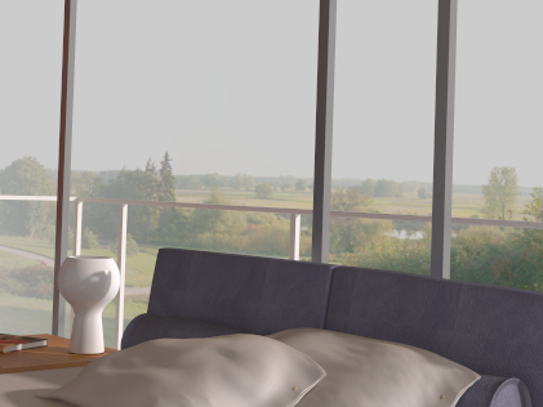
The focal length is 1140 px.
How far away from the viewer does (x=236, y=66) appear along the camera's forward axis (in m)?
22.8

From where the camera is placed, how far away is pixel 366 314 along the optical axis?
3.20m

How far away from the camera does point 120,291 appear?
20.2 feet

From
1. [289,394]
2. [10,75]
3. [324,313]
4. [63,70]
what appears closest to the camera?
[289,394]

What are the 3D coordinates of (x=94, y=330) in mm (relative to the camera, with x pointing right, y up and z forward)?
(-626, -449, 4065)

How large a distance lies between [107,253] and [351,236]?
4.88m

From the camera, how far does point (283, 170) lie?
75.2 ft

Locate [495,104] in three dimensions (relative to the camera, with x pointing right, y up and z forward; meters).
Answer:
(4.53, 2.00, 23.15)

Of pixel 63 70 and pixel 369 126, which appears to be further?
pixel 369 126

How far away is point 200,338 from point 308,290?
354 mm

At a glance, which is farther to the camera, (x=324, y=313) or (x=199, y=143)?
(x=199, y=143)

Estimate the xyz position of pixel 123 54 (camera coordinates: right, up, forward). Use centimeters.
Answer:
(-297, 298, 2271)

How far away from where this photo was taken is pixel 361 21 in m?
23.0

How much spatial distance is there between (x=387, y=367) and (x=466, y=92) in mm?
20814

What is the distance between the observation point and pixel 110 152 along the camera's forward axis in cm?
2273

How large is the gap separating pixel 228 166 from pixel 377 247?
3.39 metres

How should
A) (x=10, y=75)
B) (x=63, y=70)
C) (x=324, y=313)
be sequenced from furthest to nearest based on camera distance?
(x=10, y=75), (x=63, y=70), (x=324, y=313)

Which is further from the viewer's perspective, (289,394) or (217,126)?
(217,126)

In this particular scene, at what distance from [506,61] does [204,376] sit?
21.2 metres

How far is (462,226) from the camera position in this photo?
75.9ft

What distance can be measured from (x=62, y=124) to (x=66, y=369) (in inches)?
70.5

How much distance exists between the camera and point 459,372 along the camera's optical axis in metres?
2.75

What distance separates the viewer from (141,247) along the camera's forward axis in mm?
22805
